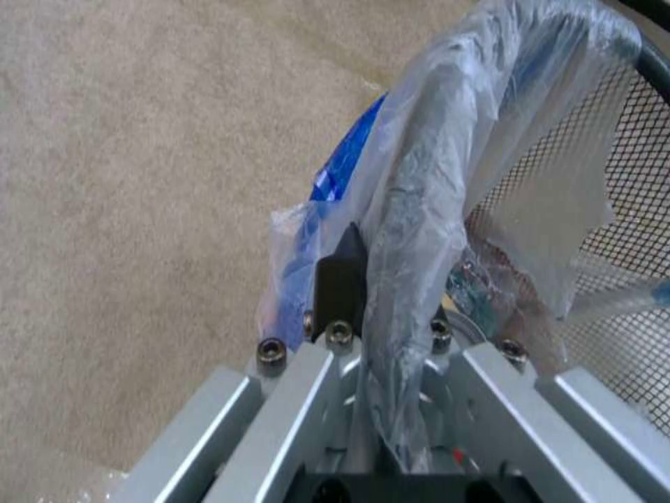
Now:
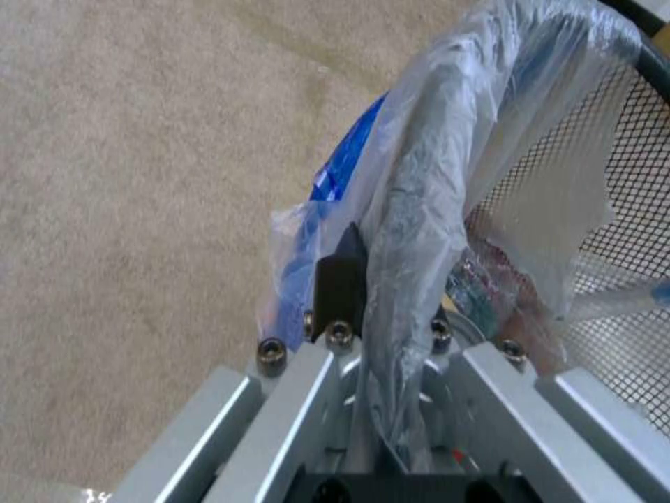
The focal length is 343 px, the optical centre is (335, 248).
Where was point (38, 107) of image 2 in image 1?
[113, 117]
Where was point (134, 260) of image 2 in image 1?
[196, 264]
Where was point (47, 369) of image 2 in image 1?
[118, 364]
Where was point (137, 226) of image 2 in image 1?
[199, 232]
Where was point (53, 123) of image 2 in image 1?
[126, 131]
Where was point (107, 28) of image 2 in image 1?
[175, 43]
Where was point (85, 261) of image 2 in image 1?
[152, 263]
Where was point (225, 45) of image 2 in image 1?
[281, 60]
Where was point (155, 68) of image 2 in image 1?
[217, 81]
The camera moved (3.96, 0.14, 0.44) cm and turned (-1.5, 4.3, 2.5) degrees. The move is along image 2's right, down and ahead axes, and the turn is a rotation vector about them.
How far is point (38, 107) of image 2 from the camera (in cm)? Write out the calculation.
Same point in image 1: (113, 117)
Lens distortion: small, but non-square pixels can throw off triangulation
Estimated depth ≈ 46.6 cm
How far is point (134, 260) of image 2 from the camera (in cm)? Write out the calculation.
Same point in image 1: (196, 264)
Lens distortion: small
Without the rotation = (196, 264) rotated by (1.5, -4.3, -2.5) degrees = (166, 262)
Shift in x = 166 − 134 = 32 px
Pixels from centre = 166 − 335 = -169 px
Depth = (focal length × move right − pixels from centre × move ahead) / shift = (343 × 3.96 − (-169) × 0.44) / 32 = (1358.28 − (-74.36)) / 32 = 1432.64 / 32 = 44.8 cm
